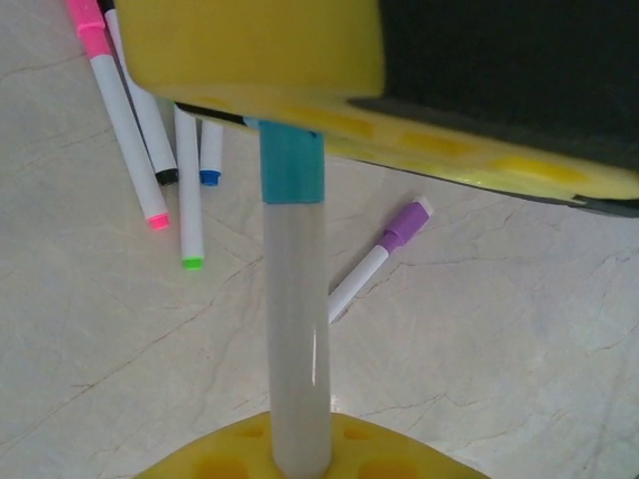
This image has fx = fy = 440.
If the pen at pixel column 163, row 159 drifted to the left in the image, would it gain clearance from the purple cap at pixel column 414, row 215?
Yes.
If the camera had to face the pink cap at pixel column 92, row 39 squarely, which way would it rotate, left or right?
Left.
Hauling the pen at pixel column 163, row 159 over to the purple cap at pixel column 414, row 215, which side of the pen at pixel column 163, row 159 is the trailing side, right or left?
Left.
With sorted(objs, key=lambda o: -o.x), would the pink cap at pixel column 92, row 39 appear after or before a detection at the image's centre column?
After.
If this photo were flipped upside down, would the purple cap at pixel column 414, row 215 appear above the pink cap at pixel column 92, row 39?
Yes.
